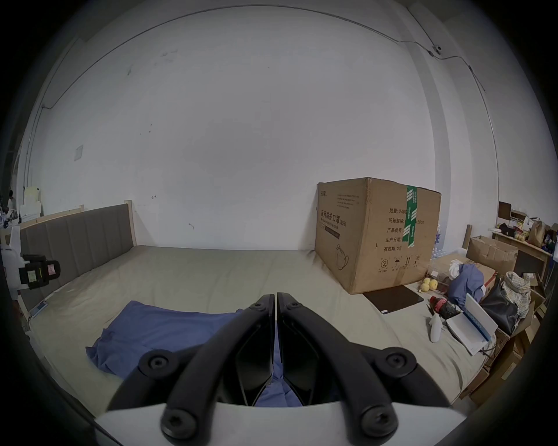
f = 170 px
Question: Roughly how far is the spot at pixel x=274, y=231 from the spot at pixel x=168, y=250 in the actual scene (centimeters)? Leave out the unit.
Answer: 79.6

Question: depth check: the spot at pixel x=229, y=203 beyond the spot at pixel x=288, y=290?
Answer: Yes.

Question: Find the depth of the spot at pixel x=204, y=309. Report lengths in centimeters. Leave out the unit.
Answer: 50.3

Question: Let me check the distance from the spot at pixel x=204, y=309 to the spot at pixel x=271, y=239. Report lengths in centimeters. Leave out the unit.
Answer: 73.7

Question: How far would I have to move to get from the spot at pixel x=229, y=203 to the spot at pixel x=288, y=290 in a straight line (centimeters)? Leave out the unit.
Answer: 72.1

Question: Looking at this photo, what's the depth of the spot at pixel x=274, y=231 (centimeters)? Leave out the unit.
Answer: 117.3

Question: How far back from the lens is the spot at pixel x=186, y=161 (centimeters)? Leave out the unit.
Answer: 101.2

